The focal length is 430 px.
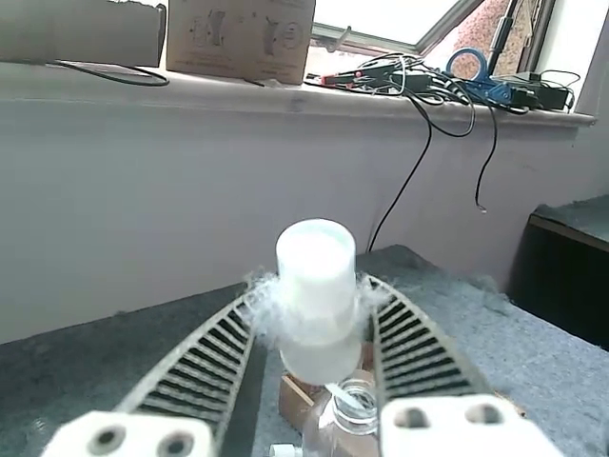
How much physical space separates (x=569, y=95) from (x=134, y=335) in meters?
1.188

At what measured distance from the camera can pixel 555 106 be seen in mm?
1070

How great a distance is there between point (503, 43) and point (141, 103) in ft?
3.018

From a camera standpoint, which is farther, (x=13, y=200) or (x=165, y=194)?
(x=165, y=194)

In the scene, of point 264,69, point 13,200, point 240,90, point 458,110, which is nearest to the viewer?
point 13,200

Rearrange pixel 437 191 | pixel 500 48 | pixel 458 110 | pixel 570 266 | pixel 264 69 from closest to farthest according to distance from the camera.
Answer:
pixel 264 69 → pixel 458 110 → pixel 437 191 → pixel 500 48 → pixel 570 266

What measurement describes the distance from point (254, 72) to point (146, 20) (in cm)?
18.5

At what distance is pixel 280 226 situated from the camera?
0.620m

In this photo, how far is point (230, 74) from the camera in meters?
0.518

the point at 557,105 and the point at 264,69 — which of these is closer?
the point at 264,69

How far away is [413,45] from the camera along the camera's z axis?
1.420 metres

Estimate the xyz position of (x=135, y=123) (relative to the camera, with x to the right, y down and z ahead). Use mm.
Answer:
(-173, -107, 442)

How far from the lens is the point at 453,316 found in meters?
0.602

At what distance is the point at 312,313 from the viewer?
11.3 centimetres

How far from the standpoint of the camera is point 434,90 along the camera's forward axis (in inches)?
29.59

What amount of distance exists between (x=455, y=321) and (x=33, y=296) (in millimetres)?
511

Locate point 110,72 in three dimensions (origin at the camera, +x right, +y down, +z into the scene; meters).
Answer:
(-0.166, -0.132, 0.369)

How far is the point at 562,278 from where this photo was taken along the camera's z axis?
1.203 meters

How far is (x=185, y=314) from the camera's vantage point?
526 millimetres

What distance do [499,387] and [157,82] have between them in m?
0.470

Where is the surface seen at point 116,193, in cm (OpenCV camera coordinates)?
(-19.9, -3.6, 45.7)

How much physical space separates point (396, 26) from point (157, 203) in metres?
1.134

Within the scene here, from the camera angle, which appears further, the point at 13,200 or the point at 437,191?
the point at 437,191
